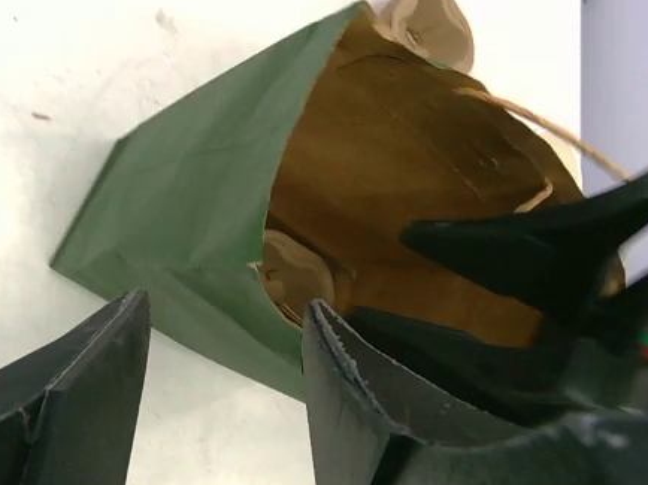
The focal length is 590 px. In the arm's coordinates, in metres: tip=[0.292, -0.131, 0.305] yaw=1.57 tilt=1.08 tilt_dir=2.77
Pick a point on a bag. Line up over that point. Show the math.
Bag: pixel (294, 166)
Going straight down, the gripper lands at: (1, 293)
Gap right in the image ≈ 0.151 m
Gap up in the image ≈ 0.083 m
Image right, in the arm's axes = (cos(yaw), sin(yaw)) = (cos(1.57), sin(1.57)) = (0.001, 1.000)
Image up, in the arm's axes = (-sin(yaw), cos(yaw)) = (-1.000, 0.001)
Move = gap right · image right + gap up · image up = 0.151 · (0.001, 1.000) + 0.083 · (-1.000, 0.001) = (-0.083, 0.151) m
New position = tip + move = (0.292, -0.131) + (-0.083, 0.151) = (0.209, 0.020) m
Distance to move = √((-0.083)² + 0.151²) = 0.172 m
Lined up before moving (within 0.02 m)? 0.172 ≥ 0.02, so no
